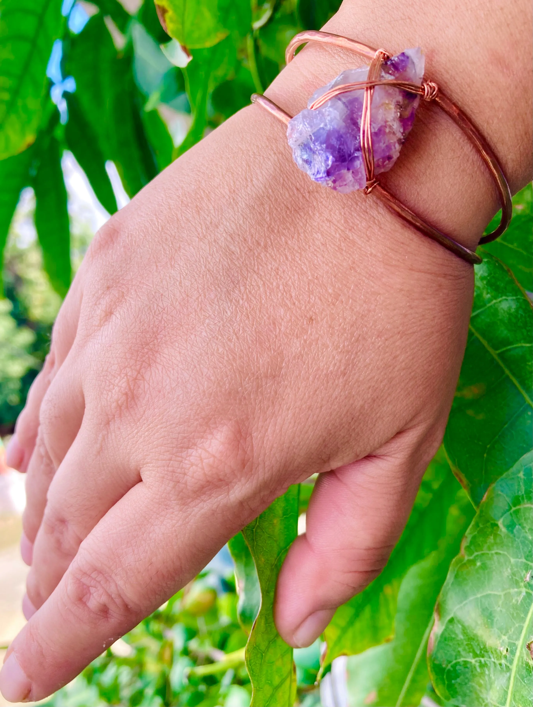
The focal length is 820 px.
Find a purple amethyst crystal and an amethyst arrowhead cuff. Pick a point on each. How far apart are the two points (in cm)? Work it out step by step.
Purple amethyst crystal: at (342, 125), depth ≈ 18.4 cm
Amethyst arrowhead cuff: at (373, 128), depth ≈ 18.3 cm
Offset in the image plane ≈ 0.7 cm
Depth offset = 18.4 − 18.3 = 0.1 cm
Total distance = √(offset in the image plane² + depth offset²) = √(0.7² + 0.1²) = 0.7 cm
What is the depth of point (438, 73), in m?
0.187
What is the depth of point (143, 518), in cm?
20.1
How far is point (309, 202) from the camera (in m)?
0.197
